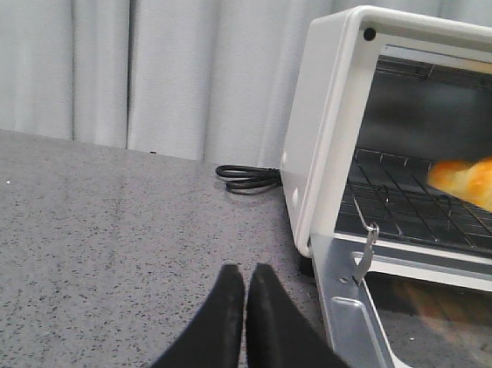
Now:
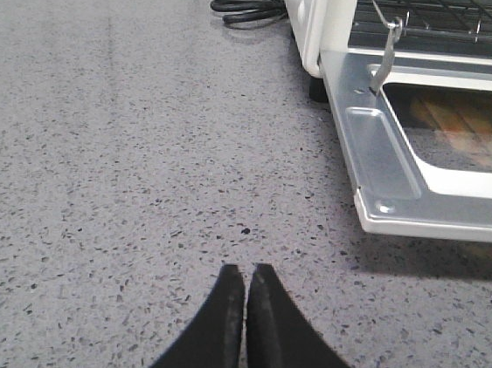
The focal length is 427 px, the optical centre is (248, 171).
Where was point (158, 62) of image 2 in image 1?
[165, 224]
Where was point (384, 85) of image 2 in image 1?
[365, 275]
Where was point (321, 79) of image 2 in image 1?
[310, 259]
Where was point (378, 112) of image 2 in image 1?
[360, 304]
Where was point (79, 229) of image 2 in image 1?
out of view
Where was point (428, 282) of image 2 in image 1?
out of view
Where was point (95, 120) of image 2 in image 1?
[103, 283]
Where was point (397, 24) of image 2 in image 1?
[374, 228]
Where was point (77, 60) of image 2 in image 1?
[93, 218]
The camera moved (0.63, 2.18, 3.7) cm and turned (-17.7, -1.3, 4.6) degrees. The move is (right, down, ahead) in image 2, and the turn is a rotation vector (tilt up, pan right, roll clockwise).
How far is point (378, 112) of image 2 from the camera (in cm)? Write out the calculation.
Same point in image 1: (360, 304)
Lens distortion: small
Without the rotation = (360, 304) rotated by (17.7, 1.3, -4.6) degrees = (370, 159)
Disparity in y = 159 - 112 = 47 px
Pixels from centre = 159 - 171 = -12 px
Depth = (focal length · move down - pixels from centre · move ahead) / disparity = (427 · 2.18 - (-12) · 3.7) / 47 = (930.86 - (-44.4)) / 47 = 975.26 / 47 = 20.8 cm
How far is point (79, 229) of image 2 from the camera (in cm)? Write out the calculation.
Same point in image 1: out of view, so can't triangulate
Estimated depth ≈ 18.7 cm
